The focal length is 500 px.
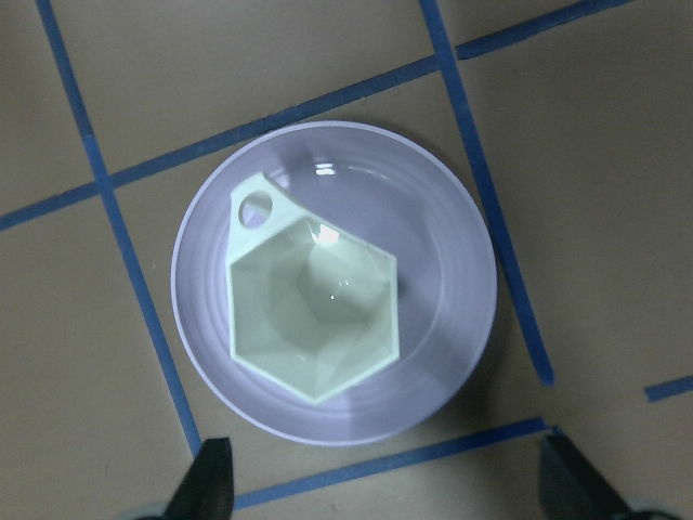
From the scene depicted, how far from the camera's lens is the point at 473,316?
313 millimetres

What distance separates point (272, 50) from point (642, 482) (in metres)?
0.380

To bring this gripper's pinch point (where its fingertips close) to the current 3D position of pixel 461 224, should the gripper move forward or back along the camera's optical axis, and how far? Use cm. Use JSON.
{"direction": "forward", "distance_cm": 15.1}

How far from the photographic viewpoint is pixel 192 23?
33.7cm

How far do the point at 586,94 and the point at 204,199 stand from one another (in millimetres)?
255

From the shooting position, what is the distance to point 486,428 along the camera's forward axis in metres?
0.343

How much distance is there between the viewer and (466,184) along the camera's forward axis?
1.074 feet

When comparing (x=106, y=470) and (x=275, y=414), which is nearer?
(x=275, y=414)

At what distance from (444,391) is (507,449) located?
0.231 feet

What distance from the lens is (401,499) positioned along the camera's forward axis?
35.5 cm

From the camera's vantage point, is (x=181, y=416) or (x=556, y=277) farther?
(x=181, y=416)

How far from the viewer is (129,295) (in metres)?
0.360

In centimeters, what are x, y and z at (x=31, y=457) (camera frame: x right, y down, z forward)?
(-24.4, 15.2, 38.1)

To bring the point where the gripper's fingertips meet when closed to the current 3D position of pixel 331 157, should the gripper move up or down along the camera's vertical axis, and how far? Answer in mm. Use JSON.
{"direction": "up", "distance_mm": 125}

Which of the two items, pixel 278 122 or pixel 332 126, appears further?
pixel 278 122

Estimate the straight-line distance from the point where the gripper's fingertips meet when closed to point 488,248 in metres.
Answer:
0.176

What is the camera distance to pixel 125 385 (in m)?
0.368

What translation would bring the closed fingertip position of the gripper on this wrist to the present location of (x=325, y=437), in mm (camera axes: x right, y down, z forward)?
(-29, 59, 171)

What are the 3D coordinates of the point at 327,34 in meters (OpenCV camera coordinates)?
(-0.016, -0.147, 0.328)

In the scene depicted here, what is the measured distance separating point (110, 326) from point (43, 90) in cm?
17.4

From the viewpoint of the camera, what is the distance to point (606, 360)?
12.98 inches

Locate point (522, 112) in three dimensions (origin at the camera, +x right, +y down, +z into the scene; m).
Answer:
(0.110, -0.094, 0.321)

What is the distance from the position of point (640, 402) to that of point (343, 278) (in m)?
0.212

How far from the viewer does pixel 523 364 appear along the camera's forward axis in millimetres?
336

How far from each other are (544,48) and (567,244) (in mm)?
125
